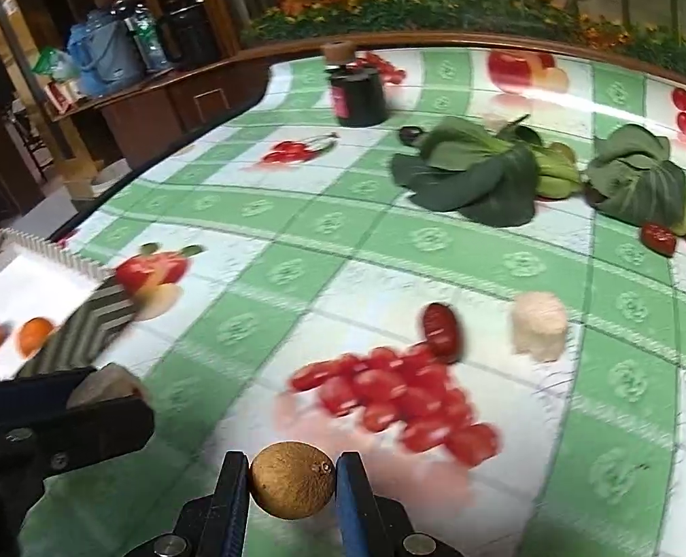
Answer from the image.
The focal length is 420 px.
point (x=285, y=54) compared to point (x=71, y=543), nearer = point (x=71, y=543)
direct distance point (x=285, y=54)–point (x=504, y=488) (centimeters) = 134.9
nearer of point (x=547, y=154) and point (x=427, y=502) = point (x=427, y=502)
